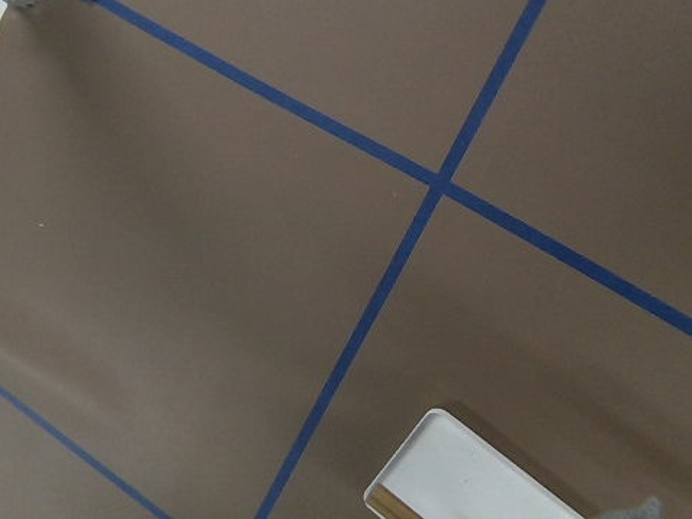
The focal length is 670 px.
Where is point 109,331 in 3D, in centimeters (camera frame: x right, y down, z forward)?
(-21.5, 6.5, 60.4)

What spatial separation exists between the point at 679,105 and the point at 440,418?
26.3 centimetres

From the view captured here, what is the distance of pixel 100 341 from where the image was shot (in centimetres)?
60.9

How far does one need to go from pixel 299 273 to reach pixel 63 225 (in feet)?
0.776

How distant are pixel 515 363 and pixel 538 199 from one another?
0.115 metres

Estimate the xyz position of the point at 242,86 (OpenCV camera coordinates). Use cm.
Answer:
(-7.8, -13.1, 51.0)

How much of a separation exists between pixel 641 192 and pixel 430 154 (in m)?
0.137

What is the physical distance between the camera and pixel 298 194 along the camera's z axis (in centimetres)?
50.9

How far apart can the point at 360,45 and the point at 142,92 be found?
0.189m

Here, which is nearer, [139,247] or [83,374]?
[139,247]

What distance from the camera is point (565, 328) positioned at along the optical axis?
0.453 m

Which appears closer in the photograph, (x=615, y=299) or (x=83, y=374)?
(x=615, y=299)

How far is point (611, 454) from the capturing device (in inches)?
17.98

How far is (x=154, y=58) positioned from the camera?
0.534 metres

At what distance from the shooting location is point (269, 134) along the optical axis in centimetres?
50.9

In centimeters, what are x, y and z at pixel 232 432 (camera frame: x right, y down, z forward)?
(-9.8, 15.0, 57.3)

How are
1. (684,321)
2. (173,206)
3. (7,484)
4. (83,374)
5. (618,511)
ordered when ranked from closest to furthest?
(684,321), (618,511), (173,206), (83,374), (7,484)

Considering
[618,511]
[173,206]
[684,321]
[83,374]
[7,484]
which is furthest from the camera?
[7,484]

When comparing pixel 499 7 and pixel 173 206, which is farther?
pixel 173 206

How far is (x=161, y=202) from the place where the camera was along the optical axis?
557 millimetres

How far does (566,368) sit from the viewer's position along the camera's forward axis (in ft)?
1.502

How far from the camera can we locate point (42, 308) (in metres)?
0.629

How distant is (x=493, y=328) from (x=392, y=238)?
0.316 feet
